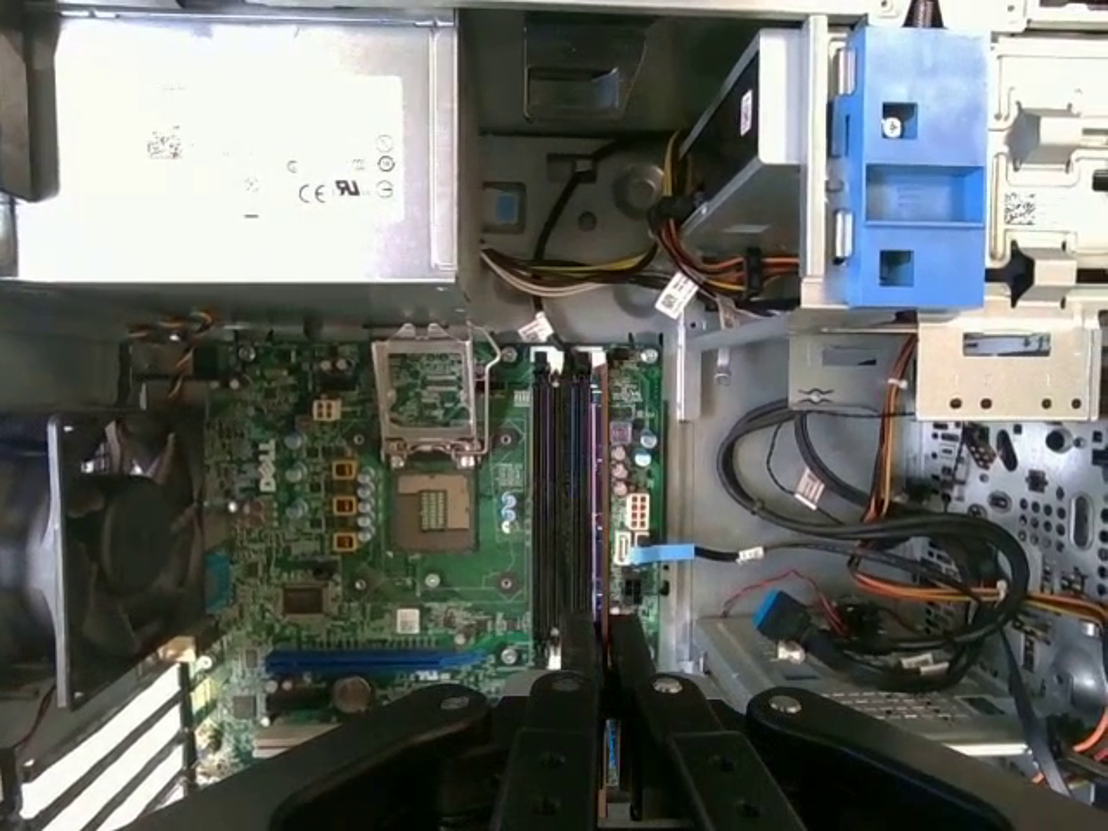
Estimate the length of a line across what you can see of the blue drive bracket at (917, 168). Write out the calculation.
Physical span: about 4.5 cm
Opposite edges: (829, 167), (985, 169)
Span in pixels = sqrt((985 - 829)^2 + (169 - 167)^2) = 156 px
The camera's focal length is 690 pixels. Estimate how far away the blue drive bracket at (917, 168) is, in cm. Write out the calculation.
Depth = focal length * physical span / span in pixels = 690 * 4.5 / 156 = 19.9 cm
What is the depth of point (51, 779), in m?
0.25
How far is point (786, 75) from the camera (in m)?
0.21
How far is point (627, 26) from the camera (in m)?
0.20
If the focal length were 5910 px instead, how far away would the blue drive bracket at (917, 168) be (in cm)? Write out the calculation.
Depth = focal length * physical span / span in pixels = 5910 * 4.5 / 156 = 170.5 cm
